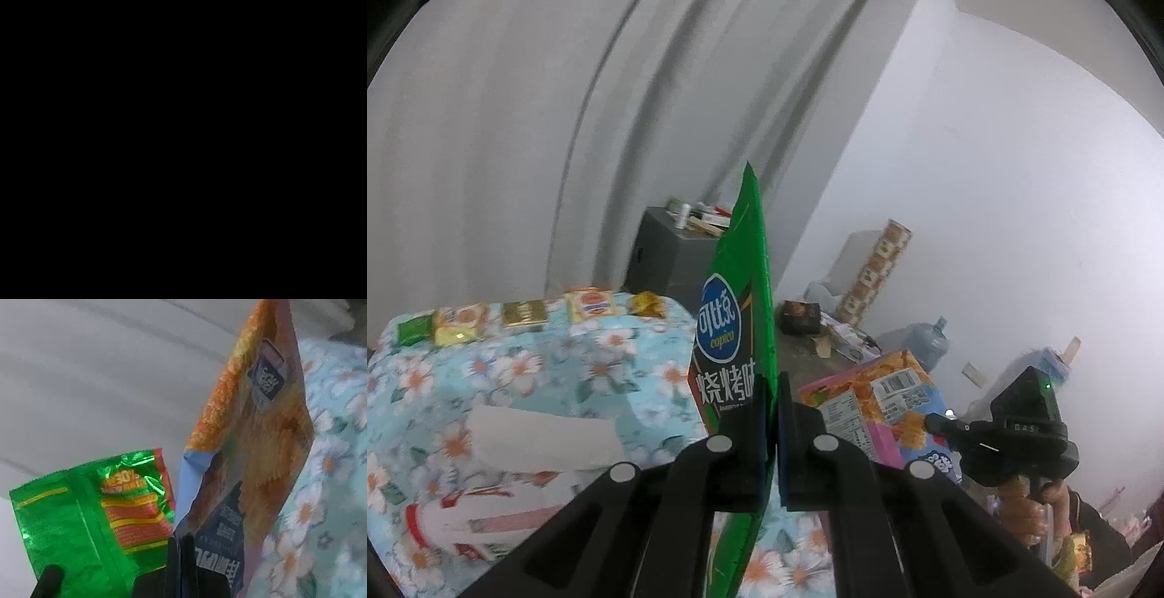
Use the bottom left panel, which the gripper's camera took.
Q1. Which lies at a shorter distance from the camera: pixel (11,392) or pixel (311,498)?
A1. Pixel (311,498)

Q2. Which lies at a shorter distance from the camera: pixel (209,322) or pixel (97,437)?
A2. Pixel (209,322)

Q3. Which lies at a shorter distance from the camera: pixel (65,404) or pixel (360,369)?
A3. Pixel (360,369)

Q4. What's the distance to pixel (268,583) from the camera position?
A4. 30.8cm

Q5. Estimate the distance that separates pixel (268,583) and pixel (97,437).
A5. 122.1cm

